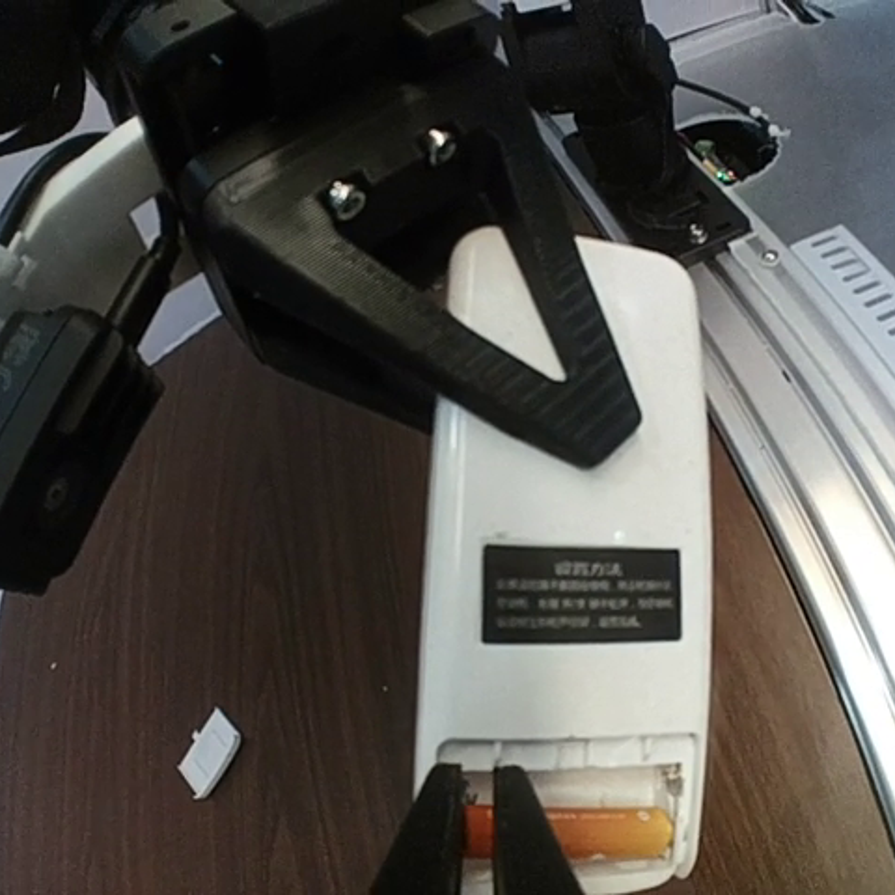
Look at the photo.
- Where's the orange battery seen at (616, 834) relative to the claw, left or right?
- Should be right.
